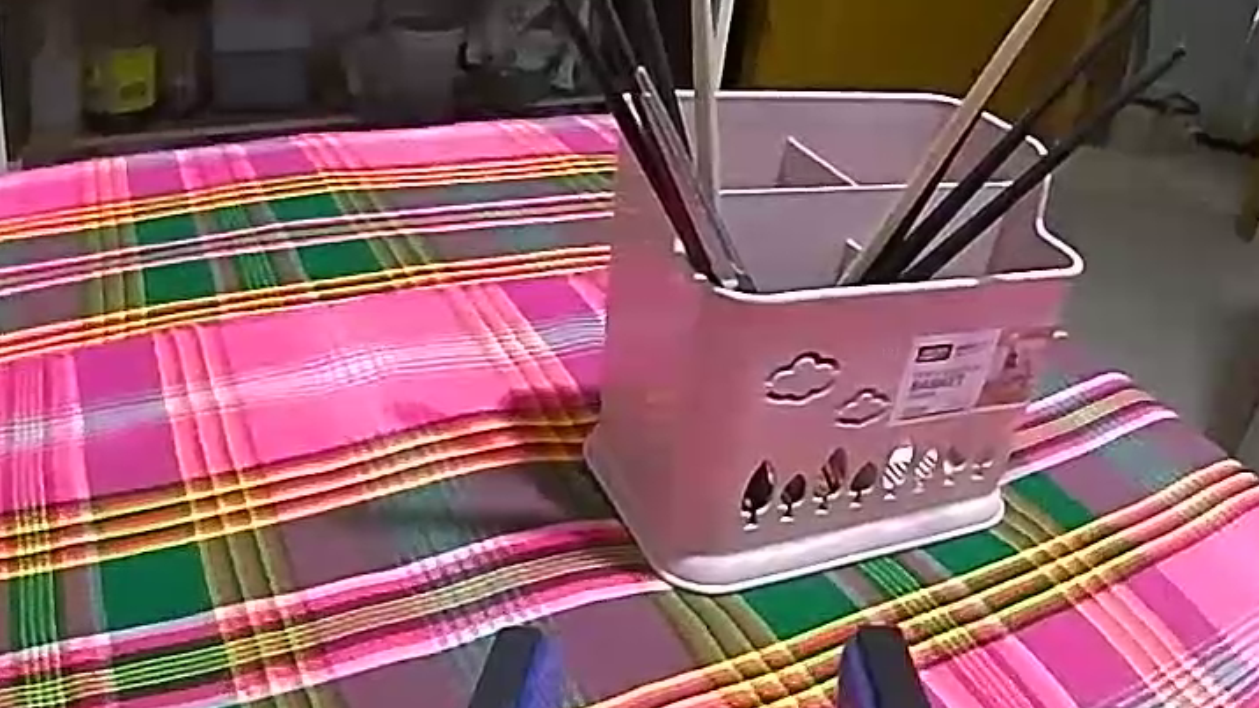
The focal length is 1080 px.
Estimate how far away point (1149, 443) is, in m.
0.474
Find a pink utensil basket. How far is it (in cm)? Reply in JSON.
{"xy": [804, 422], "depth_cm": 34.1}
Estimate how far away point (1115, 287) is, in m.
2.475
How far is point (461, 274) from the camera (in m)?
0.519
